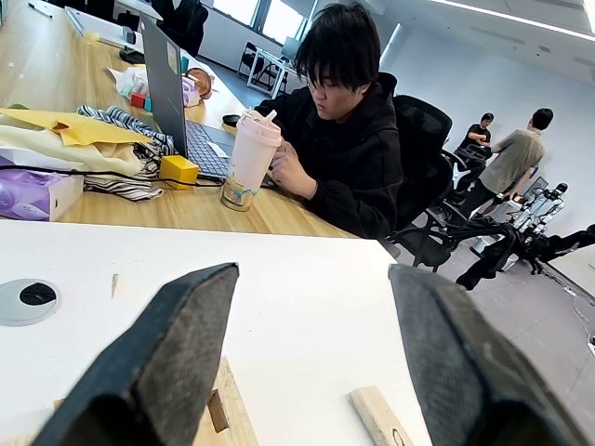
[request] distance from the spot at (358, 223) to the spot at (240, 193) (centimetres)? Digits only.
[reply] 29.1
[request] What depth does the camera see the spot at (358, 223) at (centimetres)? Digits only.
[reply] 66.5
[request] I'd like the distance from the camera to the spot at (154, 349). (in centimetres) Digits only.
[reply] 5.4
[request] How much distance separates the camera from the spot at (353, 215) (centimetres)? Digits only.
[reply] 66.3
[request] Does the spot at (240, 193) sit beyond the 90 centimetres mark from the camera? Answer yes or no.
[reply] no
[request] What depth does the camera see the spot at (209, 298) at (centimetres)? Digits only.
[reply] 7.7
